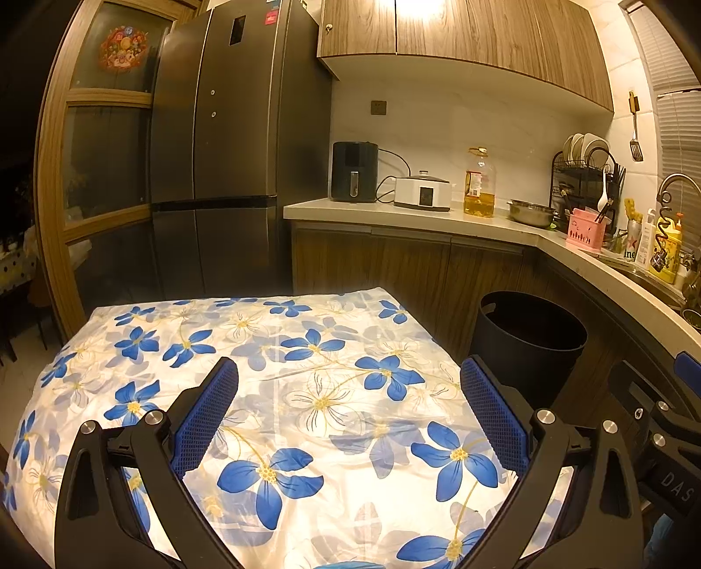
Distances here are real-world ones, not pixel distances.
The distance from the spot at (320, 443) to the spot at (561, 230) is 1.52 m.
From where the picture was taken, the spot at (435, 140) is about 1.25 m away.
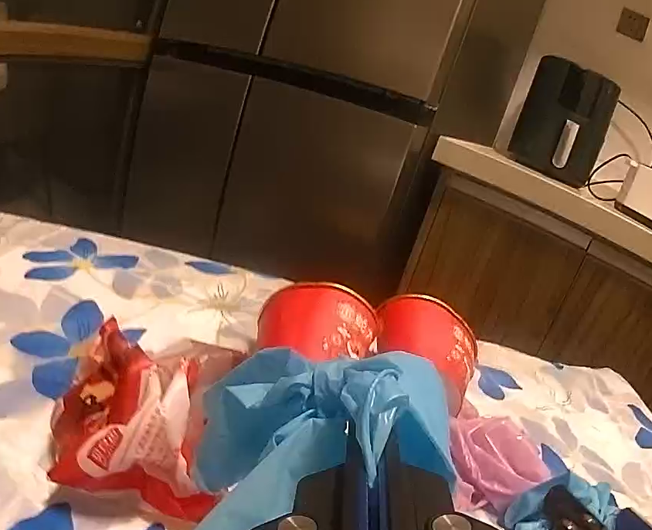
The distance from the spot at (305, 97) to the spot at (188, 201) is 0.37 m.
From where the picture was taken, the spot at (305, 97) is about 0.85 m away.
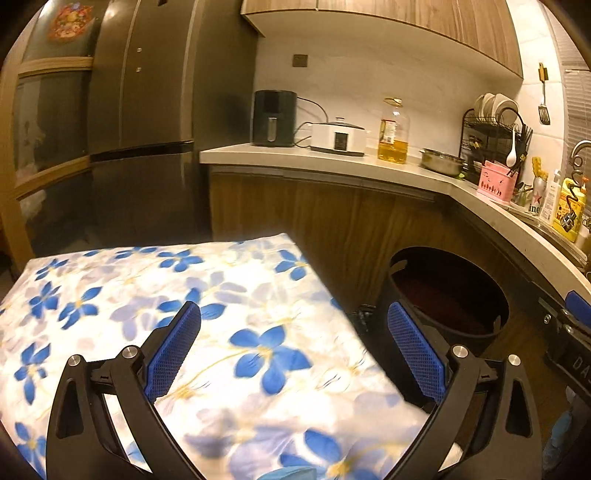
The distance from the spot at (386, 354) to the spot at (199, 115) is 0.94 m.
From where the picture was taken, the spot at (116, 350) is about 0.20 m away.
